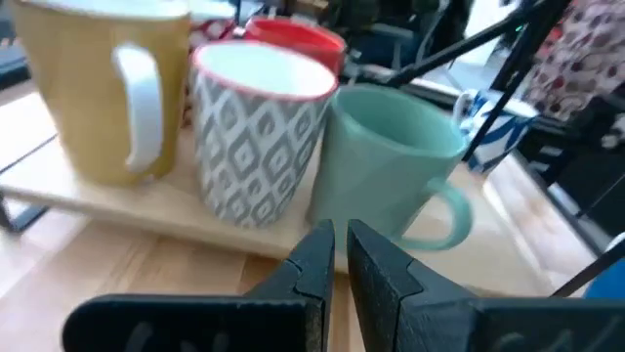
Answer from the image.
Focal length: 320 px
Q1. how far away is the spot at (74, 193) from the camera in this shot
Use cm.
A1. That's 21.3 centimeters.

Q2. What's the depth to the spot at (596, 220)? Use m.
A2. 2.406 meters, roughly.

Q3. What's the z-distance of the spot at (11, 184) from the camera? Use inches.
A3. It's roughly 8.1 inches from the lens.

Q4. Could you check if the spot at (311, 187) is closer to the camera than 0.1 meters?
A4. No.

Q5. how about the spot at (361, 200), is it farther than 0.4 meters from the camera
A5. No.

